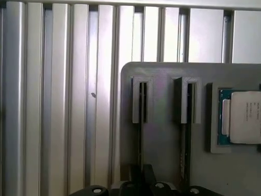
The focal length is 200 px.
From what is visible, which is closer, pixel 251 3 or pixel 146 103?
pixel 146 103

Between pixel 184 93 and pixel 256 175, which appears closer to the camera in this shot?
pixel 184 93

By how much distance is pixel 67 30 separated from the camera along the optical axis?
184mm

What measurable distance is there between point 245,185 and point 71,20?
21.3cm

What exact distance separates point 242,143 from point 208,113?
0.115 feet

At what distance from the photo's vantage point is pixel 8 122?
0.584 ft

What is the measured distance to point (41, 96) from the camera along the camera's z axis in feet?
0.596

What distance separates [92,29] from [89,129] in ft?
0.301

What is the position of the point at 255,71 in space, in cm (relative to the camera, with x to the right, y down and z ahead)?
(10.8, -2.3, 17.8)

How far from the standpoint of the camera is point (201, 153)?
174mm

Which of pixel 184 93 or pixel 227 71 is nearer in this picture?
pixel 184 93

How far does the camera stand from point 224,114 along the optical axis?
0.164m

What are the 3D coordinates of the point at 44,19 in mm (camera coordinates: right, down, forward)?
(-78, -71, 185)

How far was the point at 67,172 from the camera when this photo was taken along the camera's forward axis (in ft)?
0.593

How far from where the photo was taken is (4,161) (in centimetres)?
17.6

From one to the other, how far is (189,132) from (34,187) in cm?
14.7

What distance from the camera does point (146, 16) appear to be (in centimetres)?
18.6

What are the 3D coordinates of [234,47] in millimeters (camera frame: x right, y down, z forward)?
(94, -46, 188)

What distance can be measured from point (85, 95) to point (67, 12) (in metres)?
0.076

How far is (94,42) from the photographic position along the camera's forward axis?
0.186 metres

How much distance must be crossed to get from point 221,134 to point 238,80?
0.050m
